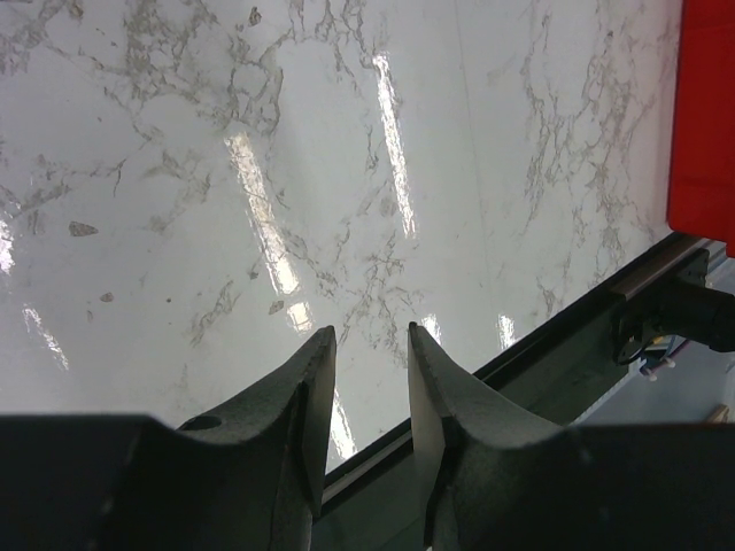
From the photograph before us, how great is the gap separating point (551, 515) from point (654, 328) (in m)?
0.576

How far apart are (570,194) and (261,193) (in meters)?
0.277

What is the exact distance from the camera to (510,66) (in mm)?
311

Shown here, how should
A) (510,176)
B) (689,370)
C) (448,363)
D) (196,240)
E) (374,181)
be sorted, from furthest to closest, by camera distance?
(689,370)
(510,176)
(374,181)
(196,240)
(448,363)

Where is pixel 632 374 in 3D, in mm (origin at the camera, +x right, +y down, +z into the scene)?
(321, 121, 556)

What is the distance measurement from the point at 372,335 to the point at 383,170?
0.363 feet

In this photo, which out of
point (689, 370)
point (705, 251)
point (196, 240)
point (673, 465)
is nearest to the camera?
point (673, 465)

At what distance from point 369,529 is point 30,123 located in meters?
0.346

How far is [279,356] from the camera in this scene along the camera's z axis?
27.3 cm

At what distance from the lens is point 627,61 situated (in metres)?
0.384

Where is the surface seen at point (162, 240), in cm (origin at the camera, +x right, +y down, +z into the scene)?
(-10.3, -1.8, 21.9)

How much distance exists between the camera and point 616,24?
1.188 ft

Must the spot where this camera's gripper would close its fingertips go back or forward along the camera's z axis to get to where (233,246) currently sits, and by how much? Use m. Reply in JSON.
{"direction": "forward", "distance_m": 0.090}

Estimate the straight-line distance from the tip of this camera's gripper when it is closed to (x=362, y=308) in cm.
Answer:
14.9

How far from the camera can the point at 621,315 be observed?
486 mm

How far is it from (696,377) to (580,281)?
413 mm

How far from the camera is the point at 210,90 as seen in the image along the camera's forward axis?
212 mm

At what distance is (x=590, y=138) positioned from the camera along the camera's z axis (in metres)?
0.384

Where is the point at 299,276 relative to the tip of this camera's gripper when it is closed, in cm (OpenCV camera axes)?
(-4.2, -1.9, 11.6)

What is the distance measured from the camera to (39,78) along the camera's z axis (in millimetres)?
177

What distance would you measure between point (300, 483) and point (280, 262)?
0.183m

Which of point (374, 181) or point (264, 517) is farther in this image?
point (374, 181)

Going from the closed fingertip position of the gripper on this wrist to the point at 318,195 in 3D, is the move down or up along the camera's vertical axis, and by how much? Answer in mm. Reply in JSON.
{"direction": "up", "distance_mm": 66}

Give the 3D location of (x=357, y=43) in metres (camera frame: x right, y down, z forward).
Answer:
(-0.009, -0.129, 0.246)

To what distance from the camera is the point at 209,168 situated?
0.222 m

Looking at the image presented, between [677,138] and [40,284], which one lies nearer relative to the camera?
[40,284]

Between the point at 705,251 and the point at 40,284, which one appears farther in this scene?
the point at 705,251
